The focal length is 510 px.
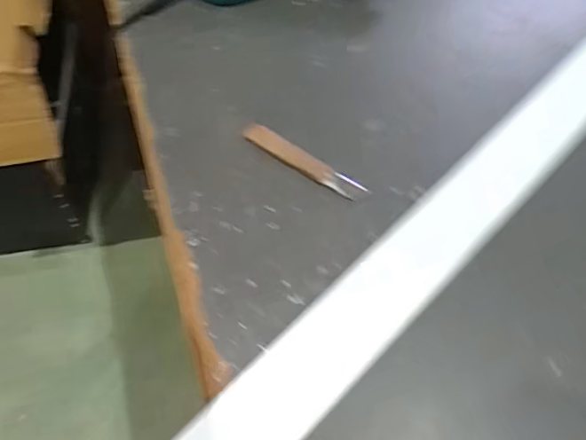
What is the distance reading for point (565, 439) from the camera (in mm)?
372

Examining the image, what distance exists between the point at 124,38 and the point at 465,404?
544mm

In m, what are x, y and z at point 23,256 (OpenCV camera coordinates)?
(-0.691, 0.095, 1.315)

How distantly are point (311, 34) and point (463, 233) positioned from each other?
0.323 meters

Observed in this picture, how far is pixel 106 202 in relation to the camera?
4.347 feet

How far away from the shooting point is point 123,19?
670mm

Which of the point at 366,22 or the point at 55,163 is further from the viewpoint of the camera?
the point at 55,163

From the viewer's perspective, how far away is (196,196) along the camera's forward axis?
0.483 meters

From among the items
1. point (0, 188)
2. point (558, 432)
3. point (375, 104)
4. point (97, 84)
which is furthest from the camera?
point (97, 84)

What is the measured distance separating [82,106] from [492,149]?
1250mm

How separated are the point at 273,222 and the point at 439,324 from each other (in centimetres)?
16.8

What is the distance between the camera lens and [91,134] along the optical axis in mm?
1467

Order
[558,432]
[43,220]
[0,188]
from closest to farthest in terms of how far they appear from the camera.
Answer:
[558,432], [0,188], [43,220]

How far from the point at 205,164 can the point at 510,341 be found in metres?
0.312

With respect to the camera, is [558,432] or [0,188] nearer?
[558,432]

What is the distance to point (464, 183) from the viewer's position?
1.520ft

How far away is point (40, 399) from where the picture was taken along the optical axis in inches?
44.81

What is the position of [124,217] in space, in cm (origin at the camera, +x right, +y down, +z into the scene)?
(-43.9, -0.6, 133.8)

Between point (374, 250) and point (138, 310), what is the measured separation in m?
0.962

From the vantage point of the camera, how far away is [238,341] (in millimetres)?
404

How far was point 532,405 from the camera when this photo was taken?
0.383m

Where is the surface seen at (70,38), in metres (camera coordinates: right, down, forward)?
(-0.567, -0.463, 1.306)
